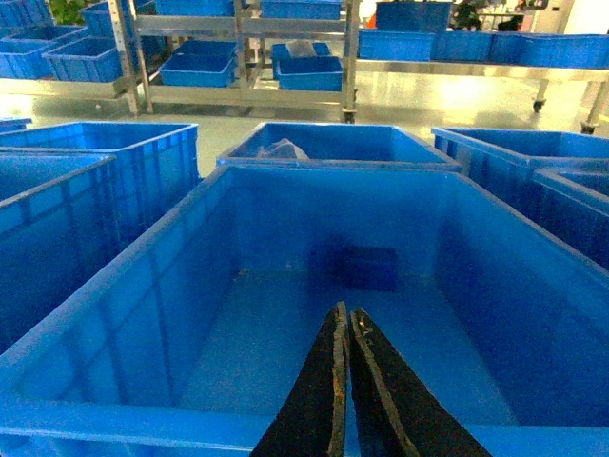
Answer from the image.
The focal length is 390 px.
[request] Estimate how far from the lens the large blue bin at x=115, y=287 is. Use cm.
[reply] 22.3 cm.
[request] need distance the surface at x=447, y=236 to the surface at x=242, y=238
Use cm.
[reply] 27.7 cm.
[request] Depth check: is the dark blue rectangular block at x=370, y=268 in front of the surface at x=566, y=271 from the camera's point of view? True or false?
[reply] False.
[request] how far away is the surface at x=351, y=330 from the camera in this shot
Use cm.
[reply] 9.2 cm.
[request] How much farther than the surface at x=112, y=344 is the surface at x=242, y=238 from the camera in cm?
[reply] 32.5 cm.
